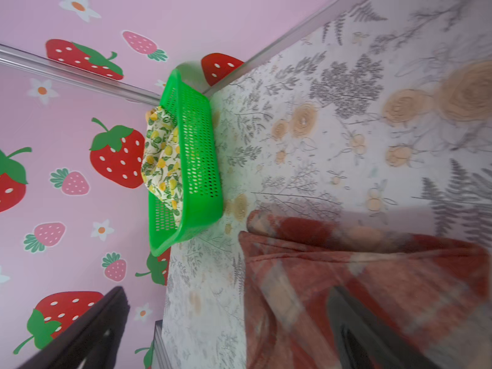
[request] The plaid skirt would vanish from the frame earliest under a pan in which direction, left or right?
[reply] left
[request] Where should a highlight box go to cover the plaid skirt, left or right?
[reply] right
